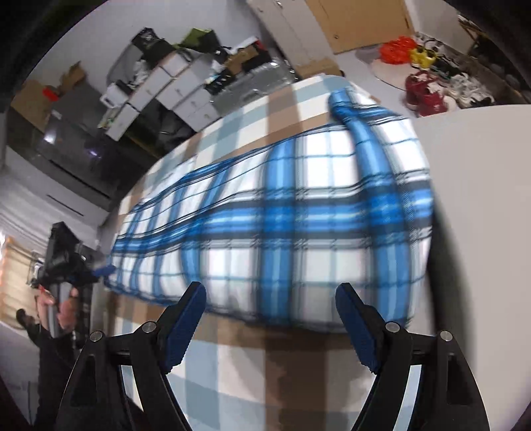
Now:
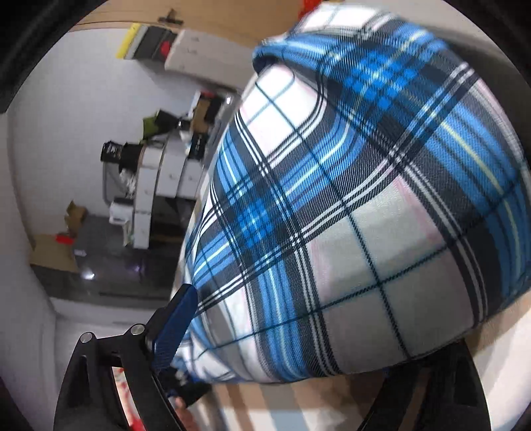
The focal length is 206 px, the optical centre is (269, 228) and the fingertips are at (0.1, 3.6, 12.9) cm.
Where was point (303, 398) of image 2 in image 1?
[223, 336]
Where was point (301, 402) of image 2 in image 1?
[219, 338]
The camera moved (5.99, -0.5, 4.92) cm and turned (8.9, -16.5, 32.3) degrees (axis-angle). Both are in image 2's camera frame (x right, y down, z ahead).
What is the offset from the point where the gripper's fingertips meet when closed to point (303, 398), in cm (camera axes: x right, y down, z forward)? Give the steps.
In image 1: (223, 336)
Lens distortion: too large to triangulate
Depth ≈ 13.9 cm
Right of the camera ≈ 3.1 cm
Down from the camera ≈ 15.8 cm
From the fingertips = (right, down, depth) − fingertips = (3.1, 15.8, 13.9) − (0.1, 3.6, 12.9) = (3.0, 12.2, 1.0) cm
Would the fingertips close on that exact spot? no
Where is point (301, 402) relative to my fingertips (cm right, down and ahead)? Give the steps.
In image 1: (219, 338)
Lens distortion: too large to triangulate
Depth ≈ 13.9 cm
Right of the camera ≈ 3.0 cm
Down from the camera ≈ 16.4 cm
From the fingertips = (right, down, depth) − fingertips = (3.0, 16.4, 13.9) − (0.1, 3.6, 12.9) = (2.9, 12.8, 1.0) cm
Would the fingertips close on that exact spot? no
